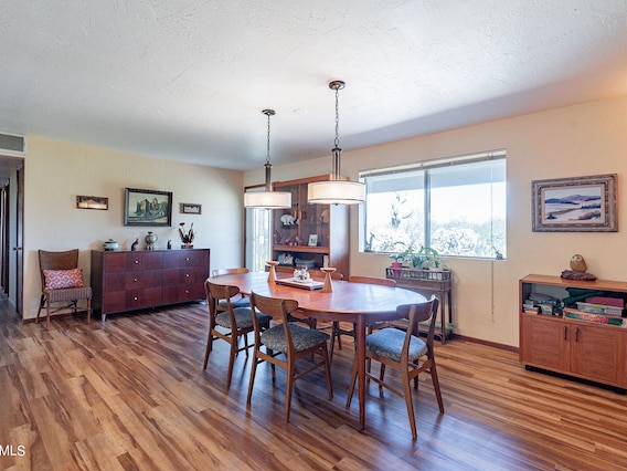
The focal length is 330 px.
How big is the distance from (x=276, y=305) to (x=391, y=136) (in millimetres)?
2881

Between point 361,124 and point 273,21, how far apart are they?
196 centimetres

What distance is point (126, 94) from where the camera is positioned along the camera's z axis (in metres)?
2.87

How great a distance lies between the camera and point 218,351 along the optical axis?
3.46 metres

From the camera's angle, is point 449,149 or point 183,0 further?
point 449,149

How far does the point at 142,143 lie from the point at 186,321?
8.42 feet

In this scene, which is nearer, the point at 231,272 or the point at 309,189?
the point at 309,189

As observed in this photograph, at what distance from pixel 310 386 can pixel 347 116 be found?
264 centimetres

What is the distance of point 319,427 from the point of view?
7.04ft

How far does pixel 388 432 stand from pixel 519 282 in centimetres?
199

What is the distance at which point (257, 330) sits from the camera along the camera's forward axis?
8.34ft

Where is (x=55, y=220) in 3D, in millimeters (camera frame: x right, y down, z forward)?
(-3643, -212, 4472)

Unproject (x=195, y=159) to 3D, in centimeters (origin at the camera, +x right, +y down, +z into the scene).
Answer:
(-203, -130, 557)

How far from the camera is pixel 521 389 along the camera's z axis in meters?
2.74

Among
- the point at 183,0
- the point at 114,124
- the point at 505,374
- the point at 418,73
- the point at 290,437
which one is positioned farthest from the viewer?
the point at 114,124

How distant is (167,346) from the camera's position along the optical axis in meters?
3.54

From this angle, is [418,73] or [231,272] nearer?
[418,73]

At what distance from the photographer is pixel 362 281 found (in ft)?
11.1

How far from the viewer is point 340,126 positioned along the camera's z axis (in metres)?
3.80

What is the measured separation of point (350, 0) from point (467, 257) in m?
3.09

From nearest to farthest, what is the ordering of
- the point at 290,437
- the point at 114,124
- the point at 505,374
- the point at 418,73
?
the point at 290,437, the point at 418,73, the point at 505,374, the point at 114,124

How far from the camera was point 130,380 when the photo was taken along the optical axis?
2706 millimetres

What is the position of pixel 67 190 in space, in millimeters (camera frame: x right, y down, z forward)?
(-3536, -644, 4563)
